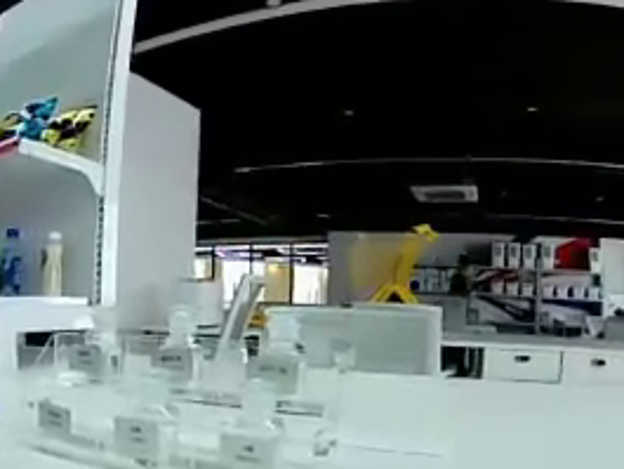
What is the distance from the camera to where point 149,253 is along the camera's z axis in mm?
3332

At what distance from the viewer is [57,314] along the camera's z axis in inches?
42.26

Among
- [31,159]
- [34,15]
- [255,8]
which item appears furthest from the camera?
[255,8]

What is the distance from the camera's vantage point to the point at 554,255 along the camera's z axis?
5.307 m

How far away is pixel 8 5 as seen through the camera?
2.513m

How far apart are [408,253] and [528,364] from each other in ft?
2.963

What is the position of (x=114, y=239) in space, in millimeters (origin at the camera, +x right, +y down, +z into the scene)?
(-533, 1, 1283)

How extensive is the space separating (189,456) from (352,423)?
0.315m

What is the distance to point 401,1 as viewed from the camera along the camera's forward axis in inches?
112.99

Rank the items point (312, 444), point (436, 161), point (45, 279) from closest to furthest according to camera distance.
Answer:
point (312, 444) → point (45, 279) → point (436, 161)

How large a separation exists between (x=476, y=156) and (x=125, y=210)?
3.569 m

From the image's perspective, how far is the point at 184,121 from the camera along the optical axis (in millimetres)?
3908

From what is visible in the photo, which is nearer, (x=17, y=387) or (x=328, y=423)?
(x=328, y=423)

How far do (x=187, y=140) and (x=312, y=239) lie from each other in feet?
7.321

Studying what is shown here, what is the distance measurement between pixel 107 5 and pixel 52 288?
0.899m

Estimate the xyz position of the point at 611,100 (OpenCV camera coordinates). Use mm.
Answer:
(2475, -1219, 3492)

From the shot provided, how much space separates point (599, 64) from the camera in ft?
10.167

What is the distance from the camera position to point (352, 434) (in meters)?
0.589

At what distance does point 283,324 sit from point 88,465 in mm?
237

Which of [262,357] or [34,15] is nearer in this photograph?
[262,357]

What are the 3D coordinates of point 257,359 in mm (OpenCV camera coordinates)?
(-49, 113, 441)

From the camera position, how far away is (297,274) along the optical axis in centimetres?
572.7

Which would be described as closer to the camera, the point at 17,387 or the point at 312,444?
the point at 312,444
